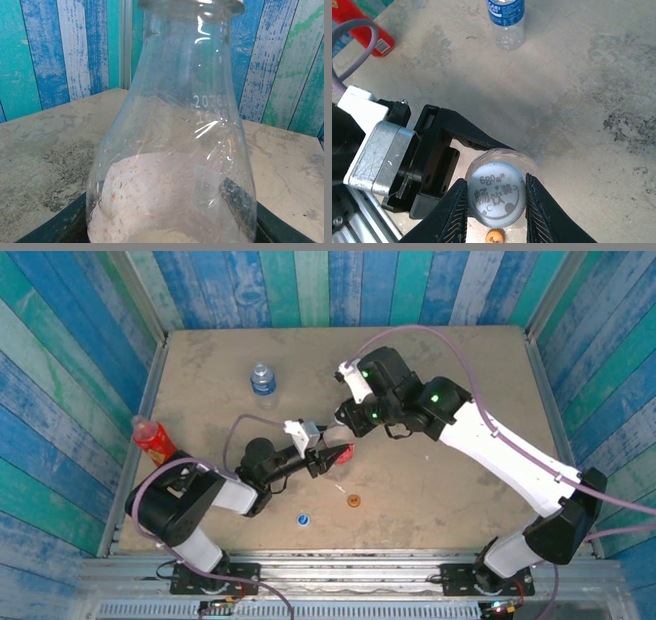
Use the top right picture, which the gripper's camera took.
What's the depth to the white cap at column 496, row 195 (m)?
Roughly 0.093 m from the viewpoint.
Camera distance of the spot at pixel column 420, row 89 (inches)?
I'd estimate 16.8 in.
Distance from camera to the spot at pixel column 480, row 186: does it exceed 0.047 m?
yes
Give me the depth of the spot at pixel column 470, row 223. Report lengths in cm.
The camera is 33.4 cm from the spot at pixel column 470, row 223.
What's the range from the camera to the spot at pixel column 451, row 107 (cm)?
About 40.2 cm.
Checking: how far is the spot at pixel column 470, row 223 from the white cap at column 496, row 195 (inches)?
I get 11.1 in.
